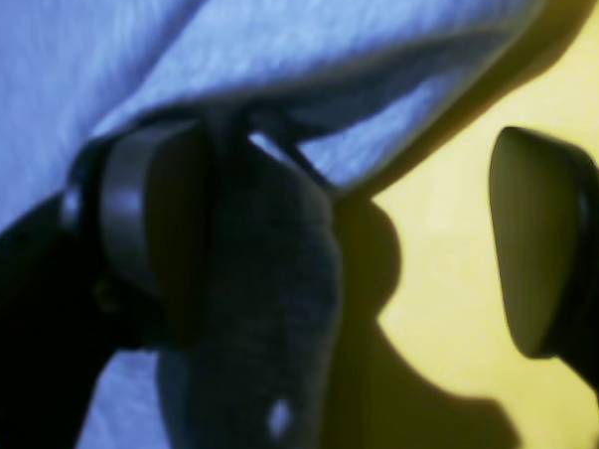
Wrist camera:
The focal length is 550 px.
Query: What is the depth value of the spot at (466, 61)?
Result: About 3.7 inches
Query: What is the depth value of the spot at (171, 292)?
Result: About 3.5 inches
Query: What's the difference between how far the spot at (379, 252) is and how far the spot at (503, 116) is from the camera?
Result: About 1.0 inches
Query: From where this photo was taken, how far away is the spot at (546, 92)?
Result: About 4.1 inches
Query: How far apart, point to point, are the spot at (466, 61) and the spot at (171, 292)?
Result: About 2.5 inches
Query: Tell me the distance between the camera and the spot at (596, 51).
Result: About 4.0 inches
